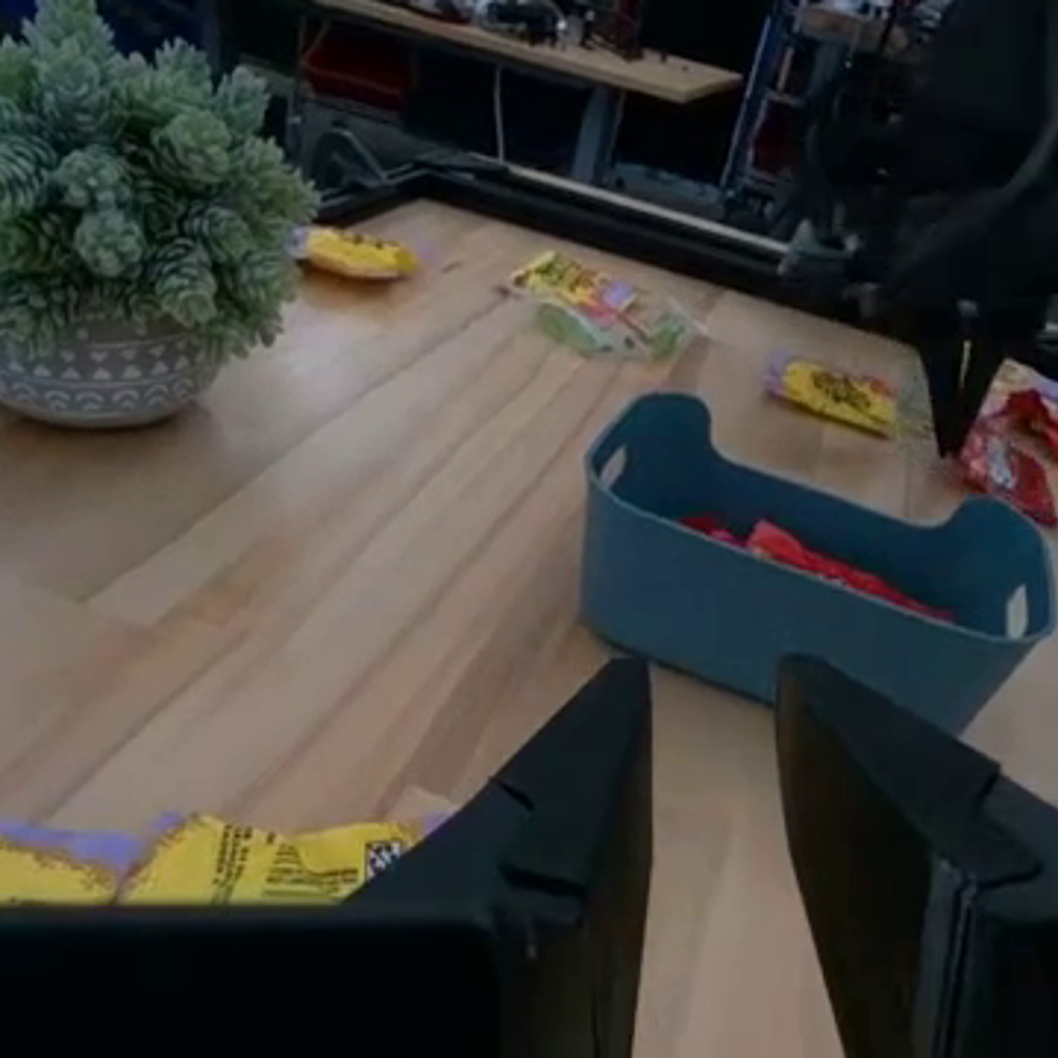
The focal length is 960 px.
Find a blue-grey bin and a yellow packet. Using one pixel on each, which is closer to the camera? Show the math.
Blue-grey bin: pixel (706, 606), depth ≈ 30.6 cm
Yellow packet: pixel (850, 398), depth ≈ 55.7 cm
Compare the depths: 30.6 < 55.7
Closer to the camera: blue-grey bin
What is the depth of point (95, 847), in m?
0.22
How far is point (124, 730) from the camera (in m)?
0.25
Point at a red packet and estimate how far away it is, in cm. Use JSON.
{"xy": [1000, 468], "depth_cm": 52.1}
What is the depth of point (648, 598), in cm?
31.3
